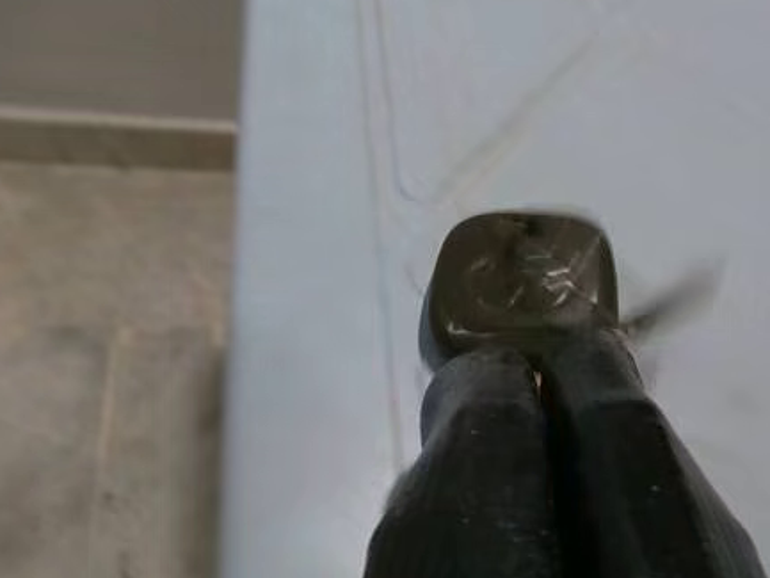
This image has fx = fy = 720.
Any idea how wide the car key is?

0.035m

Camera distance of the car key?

0.125m

